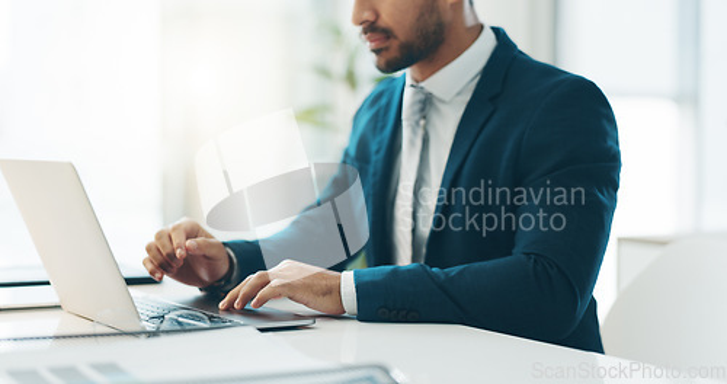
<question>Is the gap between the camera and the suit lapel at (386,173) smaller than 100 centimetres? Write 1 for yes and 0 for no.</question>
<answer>0</answer>
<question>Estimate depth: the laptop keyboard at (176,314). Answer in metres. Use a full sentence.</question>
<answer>The laptop keyboard at (176,314) is at a depth of 1.750 metres.</answer>
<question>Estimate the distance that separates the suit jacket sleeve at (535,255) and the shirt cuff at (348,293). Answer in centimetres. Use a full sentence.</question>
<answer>The 3D distance between the suit jacket sleeve at (535,255) and the shirt cuff at (348,293) comes to 29.9 centimetres.</answer>
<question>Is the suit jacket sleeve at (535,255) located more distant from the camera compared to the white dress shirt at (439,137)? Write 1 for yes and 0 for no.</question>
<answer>0</answer>
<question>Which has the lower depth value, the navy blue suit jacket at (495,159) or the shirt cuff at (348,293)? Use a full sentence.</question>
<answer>Between the navy blue suit jacket at (495,159) and the shirt cuff at (348,293), the one more in the foreground is the shirt cuff.</answer>
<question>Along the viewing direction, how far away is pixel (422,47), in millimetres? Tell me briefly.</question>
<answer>The range from the camera to pixel (422,47) is 2313 millimetres.</answer>
